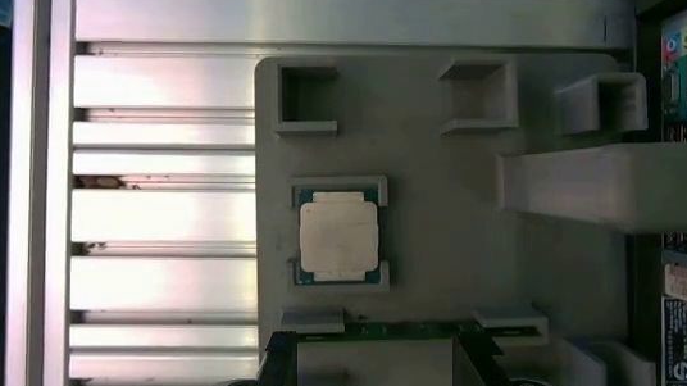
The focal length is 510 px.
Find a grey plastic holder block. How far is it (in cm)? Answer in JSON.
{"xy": [631, 187], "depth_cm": 16.0}
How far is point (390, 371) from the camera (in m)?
0.293
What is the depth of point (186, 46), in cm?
30.2
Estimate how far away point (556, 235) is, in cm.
29.8
